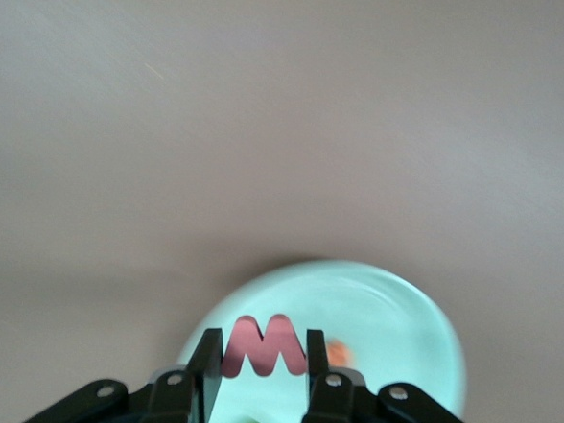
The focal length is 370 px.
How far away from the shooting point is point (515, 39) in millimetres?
259

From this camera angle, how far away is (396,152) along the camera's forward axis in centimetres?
25.6

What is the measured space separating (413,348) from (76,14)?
1.010ft

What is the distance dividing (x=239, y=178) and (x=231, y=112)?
0.042 meters

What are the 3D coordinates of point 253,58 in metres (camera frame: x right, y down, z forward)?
(-0.018, -0.096, 0.233)

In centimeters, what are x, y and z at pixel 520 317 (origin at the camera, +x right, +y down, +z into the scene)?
(19.2, 8.6, 29.1)

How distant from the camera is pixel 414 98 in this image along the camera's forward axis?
253 millimetres

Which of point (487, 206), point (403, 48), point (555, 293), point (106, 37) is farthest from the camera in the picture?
point (555, 293)

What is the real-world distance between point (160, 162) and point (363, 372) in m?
0.204

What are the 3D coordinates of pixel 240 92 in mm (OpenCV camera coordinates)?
(-26, -75, 235)

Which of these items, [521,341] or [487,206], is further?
[521,341]

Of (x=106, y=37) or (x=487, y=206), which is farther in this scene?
(x=487, y=206)

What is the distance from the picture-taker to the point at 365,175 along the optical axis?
0.835 ft

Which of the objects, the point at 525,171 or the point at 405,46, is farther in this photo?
the point at 525,171

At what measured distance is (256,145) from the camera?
0.240 meters

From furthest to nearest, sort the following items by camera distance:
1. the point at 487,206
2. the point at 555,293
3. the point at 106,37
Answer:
the point at 555,293 → the point at 487,206 → the point at 106,37

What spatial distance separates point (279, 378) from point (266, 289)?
6.8 centimetres

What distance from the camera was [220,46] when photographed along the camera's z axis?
0.229 meters

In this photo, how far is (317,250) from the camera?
256 mm

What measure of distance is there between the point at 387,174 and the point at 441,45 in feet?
0.311

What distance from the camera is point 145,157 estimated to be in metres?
0.231

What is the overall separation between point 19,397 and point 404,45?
341mm

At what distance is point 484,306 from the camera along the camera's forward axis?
28.5 centimetres
